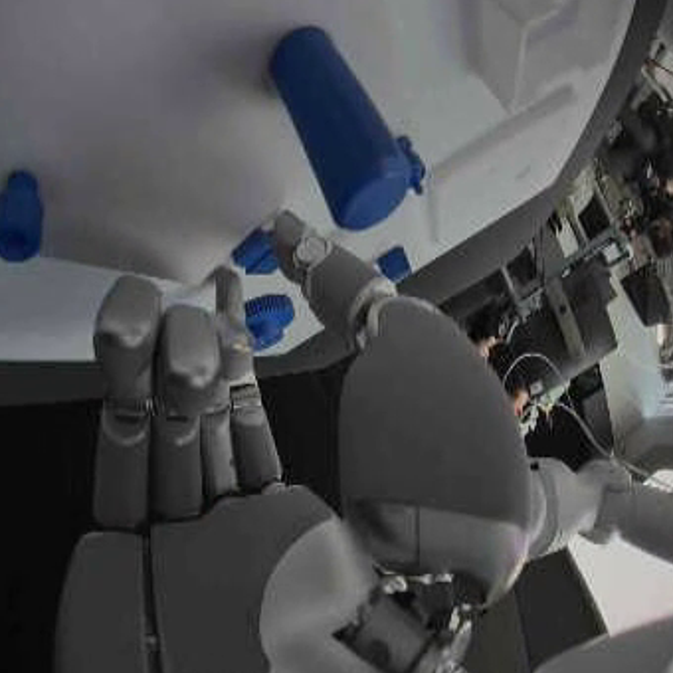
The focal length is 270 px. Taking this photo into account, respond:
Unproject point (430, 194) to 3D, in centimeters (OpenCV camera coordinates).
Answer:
(6.1, -7.0, 15.6)

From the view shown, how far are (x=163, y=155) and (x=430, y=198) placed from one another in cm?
15.4

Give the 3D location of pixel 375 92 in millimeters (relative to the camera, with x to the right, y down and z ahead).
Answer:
(16, -68, 79)

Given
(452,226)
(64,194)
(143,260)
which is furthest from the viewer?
(452,226)

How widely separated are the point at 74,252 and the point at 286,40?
8.2 centimetres

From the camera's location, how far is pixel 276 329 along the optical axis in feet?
0.651

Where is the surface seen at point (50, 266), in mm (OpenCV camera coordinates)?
(-106, -22, 61)

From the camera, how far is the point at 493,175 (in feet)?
0.516

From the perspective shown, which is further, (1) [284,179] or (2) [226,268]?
(2) [226,268]

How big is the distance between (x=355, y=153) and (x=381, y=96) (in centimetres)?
6.3

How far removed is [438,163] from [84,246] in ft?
0.550

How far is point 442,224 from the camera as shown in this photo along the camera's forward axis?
20.2 cm

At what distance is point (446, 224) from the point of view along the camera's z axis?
0.205 m

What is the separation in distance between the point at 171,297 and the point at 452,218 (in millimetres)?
205

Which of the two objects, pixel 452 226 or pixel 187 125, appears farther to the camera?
pixel 452 226

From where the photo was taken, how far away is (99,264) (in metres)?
0.069

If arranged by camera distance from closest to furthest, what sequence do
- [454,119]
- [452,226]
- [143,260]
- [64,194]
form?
[64,194] → [143,260] → [454,119] → [452,226]

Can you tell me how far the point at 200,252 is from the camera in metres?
0.099

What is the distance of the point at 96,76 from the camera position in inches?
1.12

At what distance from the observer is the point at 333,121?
0.042m

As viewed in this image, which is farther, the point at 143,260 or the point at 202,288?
the point at 202,288

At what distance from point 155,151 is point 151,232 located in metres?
0.029

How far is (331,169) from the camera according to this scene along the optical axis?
1.69 inches
